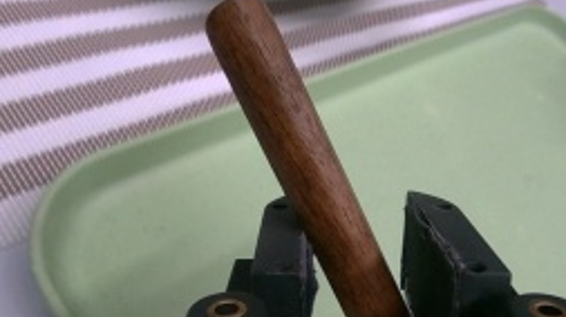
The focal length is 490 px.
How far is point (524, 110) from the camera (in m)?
0.283
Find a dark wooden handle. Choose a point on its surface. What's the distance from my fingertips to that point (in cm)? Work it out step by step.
Where the fingertips would meet: pixel (357, 235), depth ≈ 11.4 cm
Dark wooden handle: pixel (289, 123), depth ≈ 8.3 cm
Forward = object depth - fingertip depth = 8.3 - 11.4 = -3.1 cm
Right of the fingertips ≈ -1.4 cm
Down from the fingertips ≈ -2.1 cm
Total distance = √(forward² + right² + down²) = √((-3.1)² + (-1.4)² + (-2.1)²) = 4.0 cm
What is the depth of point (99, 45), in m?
0.189
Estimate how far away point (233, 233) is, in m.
0.165
